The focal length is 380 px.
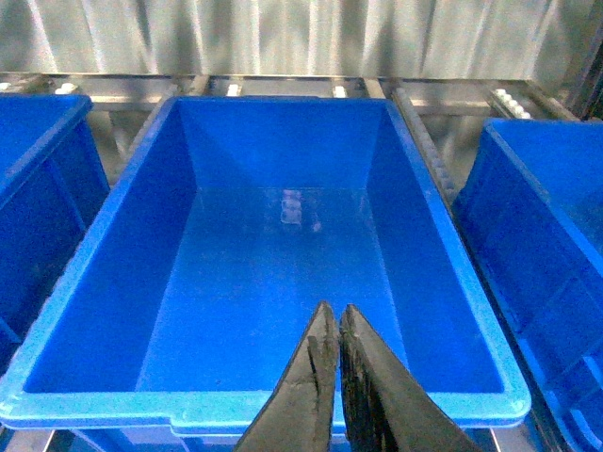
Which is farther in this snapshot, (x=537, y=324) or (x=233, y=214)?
(x=233, y=214)

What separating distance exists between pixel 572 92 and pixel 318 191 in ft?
2.413

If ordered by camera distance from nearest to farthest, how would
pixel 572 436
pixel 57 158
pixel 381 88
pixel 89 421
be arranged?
pixel 89 421 < pixel 572 436 < pixel 57 158 < pixel 381 88

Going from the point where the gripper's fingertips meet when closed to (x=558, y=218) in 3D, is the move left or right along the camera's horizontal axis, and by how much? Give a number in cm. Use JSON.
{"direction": "right", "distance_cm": 25.8}

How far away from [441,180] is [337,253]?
21.4 centimetres

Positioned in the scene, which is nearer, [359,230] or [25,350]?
[25,350]

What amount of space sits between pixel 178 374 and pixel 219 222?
0.277 m

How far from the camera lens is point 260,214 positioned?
657 mm

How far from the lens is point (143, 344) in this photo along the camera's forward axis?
44.2 centimetres

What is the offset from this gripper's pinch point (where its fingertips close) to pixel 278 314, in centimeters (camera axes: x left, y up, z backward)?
(3.9, -8.9, -39.4)

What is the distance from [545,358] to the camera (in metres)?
0.395

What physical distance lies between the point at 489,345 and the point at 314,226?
386 mm

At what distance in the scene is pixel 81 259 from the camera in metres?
0.329

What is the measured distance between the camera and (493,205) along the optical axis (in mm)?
506

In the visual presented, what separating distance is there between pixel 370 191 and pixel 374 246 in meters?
0.123

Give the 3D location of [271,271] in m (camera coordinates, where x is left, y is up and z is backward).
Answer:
(0.043, -0.059, -0.557)

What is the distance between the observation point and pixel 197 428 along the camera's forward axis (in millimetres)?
220

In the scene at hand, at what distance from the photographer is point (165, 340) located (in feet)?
1.506

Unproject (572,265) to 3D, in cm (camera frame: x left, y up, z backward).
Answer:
(-26.6, -3.3, -36.5)

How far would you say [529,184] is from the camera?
0.433m

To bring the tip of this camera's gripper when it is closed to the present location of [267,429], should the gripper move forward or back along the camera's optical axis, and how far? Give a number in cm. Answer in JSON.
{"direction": "back", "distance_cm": 4.2}

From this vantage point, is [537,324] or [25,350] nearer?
[25,350]

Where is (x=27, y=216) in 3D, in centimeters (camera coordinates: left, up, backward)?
(32.6, 1.9, -44.4)

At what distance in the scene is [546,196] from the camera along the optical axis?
0.415 metres

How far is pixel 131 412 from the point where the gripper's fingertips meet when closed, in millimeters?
189

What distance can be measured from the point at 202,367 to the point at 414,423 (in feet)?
1.366

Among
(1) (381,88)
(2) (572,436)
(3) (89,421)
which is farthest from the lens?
(1) (381,88)
